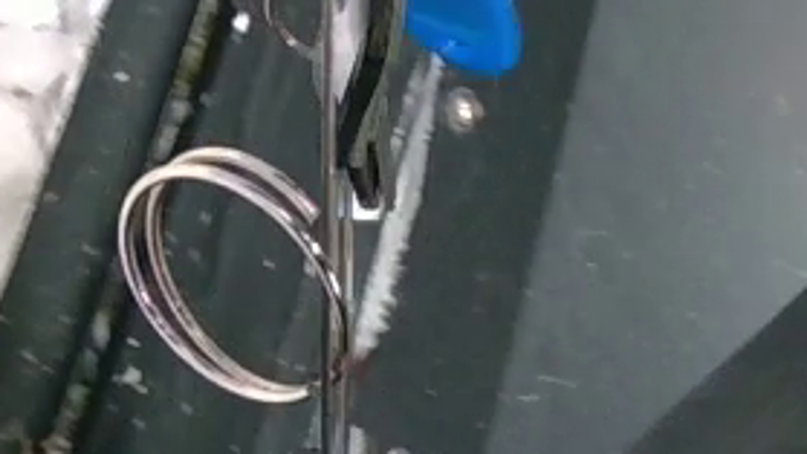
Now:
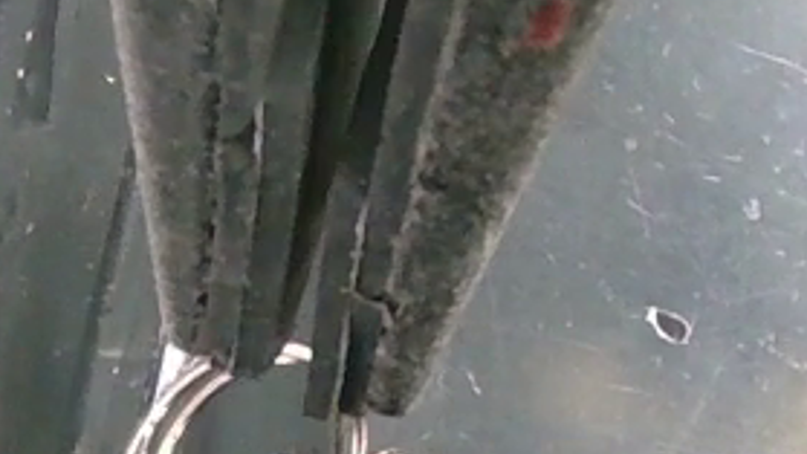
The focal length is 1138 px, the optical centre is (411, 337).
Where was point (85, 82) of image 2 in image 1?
[247, 267]
